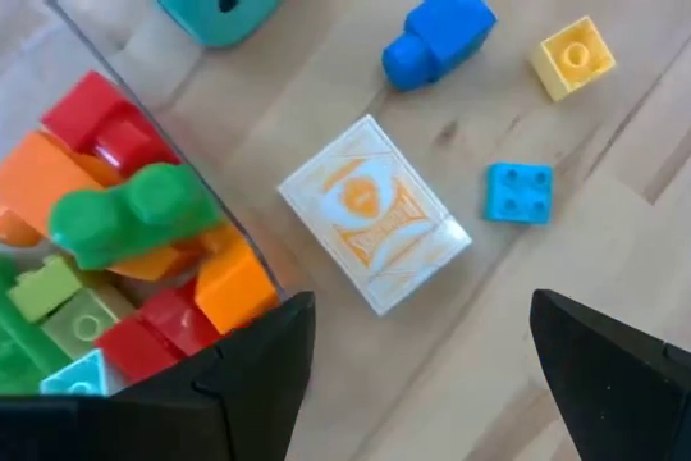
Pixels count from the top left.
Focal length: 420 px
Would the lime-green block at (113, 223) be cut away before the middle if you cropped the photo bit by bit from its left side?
yes
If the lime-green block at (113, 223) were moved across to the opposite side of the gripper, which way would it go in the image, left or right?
right
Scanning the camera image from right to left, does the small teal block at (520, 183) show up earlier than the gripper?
yes
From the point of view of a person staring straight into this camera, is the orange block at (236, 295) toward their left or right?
right
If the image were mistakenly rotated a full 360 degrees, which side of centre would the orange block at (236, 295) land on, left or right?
left
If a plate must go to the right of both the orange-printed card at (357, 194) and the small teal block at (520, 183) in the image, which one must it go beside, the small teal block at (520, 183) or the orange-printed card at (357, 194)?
the small teal block
